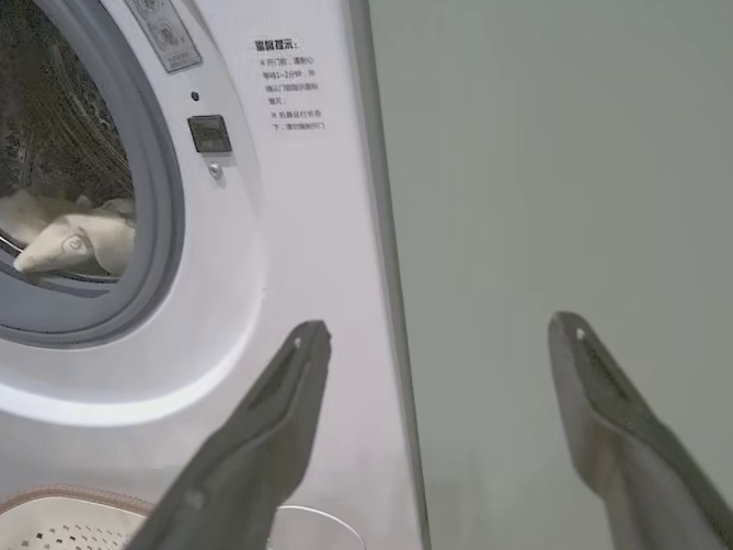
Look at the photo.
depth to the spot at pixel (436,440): 39.7 centimeters
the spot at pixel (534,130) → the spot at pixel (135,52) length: 22.2 centimeters
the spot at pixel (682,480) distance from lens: 6.5 centimeters
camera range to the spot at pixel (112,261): 50.6 centimeters
